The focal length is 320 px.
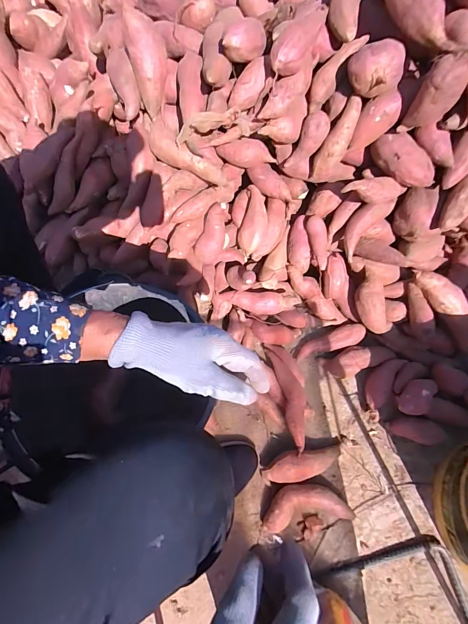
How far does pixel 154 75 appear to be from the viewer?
568 mm

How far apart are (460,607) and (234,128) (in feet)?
3.150

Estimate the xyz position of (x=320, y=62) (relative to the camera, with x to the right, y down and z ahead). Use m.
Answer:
(0.150, -0.431, 0.555)

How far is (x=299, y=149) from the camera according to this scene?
580mm

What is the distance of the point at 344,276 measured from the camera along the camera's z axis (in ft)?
2.255

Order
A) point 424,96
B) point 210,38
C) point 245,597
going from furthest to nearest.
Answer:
point 210,38, point 424,96, point 245,597

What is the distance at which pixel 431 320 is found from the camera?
62.3cm

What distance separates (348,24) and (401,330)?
0.554m

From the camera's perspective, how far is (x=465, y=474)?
569 mm

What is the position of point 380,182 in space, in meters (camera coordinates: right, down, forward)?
(0.253, -0.224, 0.557)

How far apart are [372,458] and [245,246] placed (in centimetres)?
49.7

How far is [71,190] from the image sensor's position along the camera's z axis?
2.251 ft

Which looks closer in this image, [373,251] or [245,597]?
[245,597]

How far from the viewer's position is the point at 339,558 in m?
0.594

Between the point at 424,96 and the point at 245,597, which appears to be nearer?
the point at 245,597

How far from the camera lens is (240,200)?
674 mm

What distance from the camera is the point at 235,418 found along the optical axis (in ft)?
2.141

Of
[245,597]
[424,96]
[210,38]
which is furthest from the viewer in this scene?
[210,38]

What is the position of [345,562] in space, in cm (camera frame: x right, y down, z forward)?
(20.6, 46.2, 59.2)

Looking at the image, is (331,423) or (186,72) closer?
(186,72)

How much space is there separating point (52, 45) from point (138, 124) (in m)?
0.401

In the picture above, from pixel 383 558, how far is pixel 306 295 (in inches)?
20.43

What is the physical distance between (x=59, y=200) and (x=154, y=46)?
13.78 inches
